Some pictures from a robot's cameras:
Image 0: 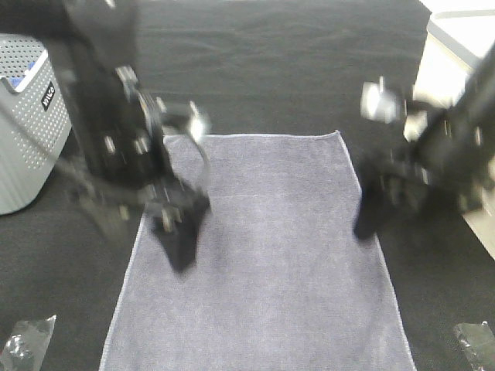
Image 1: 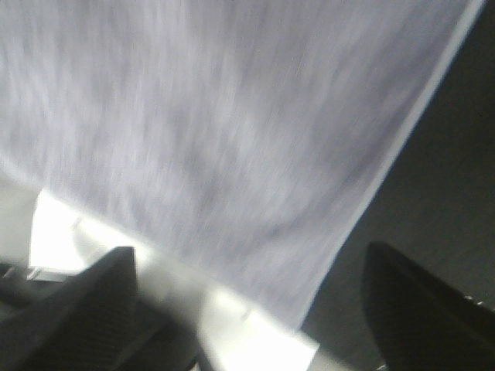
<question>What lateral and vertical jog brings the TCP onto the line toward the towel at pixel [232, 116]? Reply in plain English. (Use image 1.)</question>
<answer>To face the towel at pixel [232, 116] head-on, the hand should translate 0.7 cm to the left and 1.8 cm up.</answer>
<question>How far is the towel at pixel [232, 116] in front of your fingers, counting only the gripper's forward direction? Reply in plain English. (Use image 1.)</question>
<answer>Depth-wise, along the approach, the towel at pixel [232, 116] lies in front of the fingers by 13.8 cm.</answer>
